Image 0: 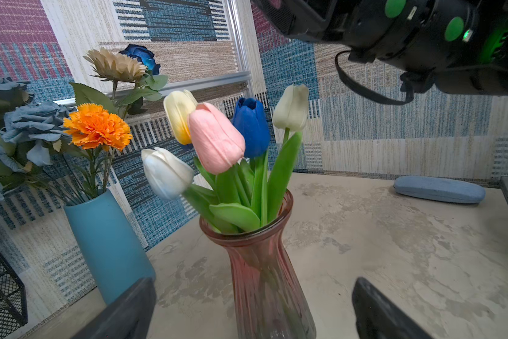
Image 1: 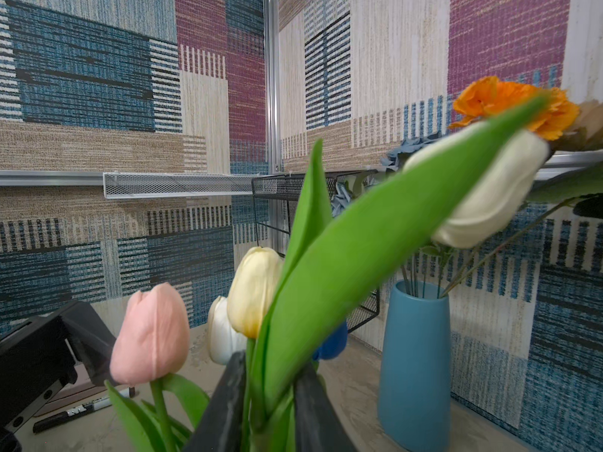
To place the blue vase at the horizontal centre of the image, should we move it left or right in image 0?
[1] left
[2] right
2

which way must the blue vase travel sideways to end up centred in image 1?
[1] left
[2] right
1

